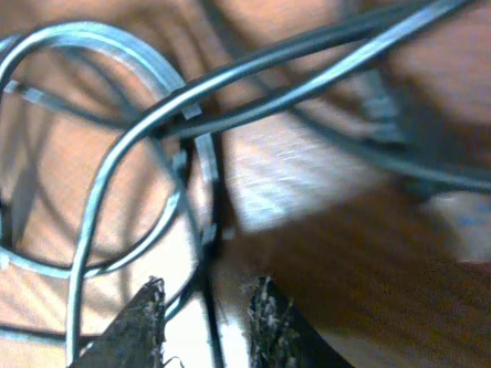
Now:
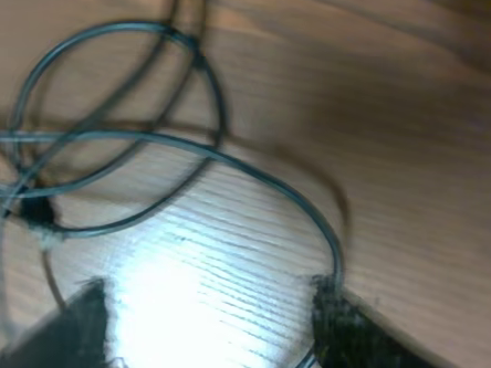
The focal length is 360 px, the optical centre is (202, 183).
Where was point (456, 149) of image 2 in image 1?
out of view
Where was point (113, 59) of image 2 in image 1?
out of view
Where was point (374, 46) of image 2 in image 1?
out of view
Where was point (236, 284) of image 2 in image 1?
out of view
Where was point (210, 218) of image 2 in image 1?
out of view
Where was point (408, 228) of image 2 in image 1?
out of view
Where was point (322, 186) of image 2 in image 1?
out of view
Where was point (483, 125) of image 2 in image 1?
out of view
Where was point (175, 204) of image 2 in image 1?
out of view
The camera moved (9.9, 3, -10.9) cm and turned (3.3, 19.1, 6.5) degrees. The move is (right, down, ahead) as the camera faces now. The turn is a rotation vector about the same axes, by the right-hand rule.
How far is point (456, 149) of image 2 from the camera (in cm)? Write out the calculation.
Match in image 1: out of view, so can't triangulate
Depth ≈ 15.1 cm
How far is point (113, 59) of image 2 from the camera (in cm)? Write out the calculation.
Match in image 1: out of view, so can't triangulate
Depth ≈ 18.3 cm
